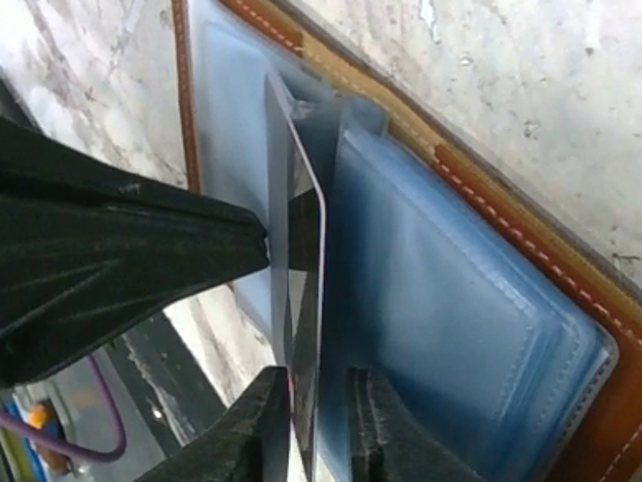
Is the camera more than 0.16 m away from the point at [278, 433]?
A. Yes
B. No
B. No
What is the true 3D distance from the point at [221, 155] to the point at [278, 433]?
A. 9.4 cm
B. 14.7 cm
A. 9.4 cm
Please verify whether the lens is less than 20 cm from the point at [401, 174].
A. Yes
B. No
A. Yes
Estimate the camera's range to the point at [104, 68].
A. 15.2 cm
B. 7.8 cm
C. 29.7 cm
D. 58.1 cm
C. 29.7 cm
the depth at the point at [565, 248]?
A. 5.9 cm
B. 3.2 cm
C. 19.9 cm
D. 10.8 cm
D. 10.8 cm
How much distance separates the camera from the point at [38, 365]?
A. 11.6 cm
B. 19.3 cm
B. 19.3 cm
